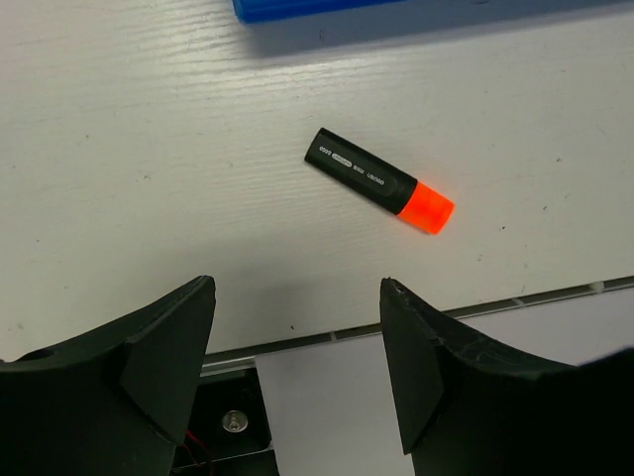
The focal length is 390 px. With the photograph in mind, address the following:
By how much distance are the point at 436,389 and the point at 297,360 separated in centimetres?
22.2

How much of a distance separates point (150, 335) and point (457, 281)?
0.250 m

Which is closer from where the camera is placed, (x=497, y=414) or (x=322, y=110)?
(x=497, y=414)

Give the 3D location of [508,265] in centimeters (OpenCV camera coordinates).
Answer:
(15.1, 1.8, 29.4)

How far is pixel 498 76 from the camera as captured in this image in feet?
0.842

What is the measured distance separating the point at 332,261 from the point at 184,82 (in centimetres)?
15.1

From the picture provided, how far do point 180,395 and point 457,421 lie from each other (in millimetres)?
80

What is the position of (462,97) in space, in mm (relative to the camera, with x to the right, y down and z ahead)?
(102, -96, 258)

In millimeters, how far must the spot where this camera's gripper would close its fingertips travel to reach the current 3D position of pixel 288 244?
124

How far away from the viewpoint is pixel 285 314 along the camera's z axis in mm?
286

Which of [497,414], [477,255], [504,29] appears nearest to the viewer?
[497,414]

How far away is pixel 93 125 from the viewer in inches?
9.46

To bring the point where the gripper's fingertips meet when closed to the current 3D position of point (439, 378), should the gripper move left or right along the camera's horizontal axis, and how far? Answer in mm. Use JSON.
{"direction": "right", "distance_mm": 32}

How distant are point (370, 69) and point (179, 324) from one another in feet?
0.674

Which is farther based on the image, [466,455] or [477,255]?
[477,255]

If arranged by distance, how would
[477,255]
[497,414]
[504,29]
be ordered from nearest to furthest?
[497,414] < [504,29] < [477,255]

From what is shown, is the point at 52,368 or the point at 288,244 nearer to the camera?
the point at 52,368

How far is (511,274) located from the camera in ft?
0.971

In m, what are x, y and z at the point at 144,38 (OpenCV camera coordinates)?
(-0.099, -0.122, 0.231)

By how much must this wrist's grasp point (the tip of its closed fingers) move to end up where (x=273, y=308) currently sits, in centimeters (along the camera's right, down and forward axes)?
(-2.1, 3.2, 13.5)

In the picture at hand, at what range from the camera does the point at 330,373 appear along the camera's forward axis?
29.8cm

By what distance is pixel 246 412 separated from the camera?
29.9 centimetres

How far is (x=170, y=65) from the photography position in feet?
0.774

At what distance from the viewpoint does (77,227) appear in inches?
10.06

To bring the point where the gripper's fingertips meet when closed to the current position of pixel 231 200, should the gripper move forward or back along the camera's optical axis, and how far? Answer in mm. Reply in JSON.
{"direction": "forward", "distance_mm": 112}

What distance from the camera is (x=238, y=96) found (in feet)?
0.801

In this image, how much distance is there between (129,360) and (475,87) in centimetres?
26.3
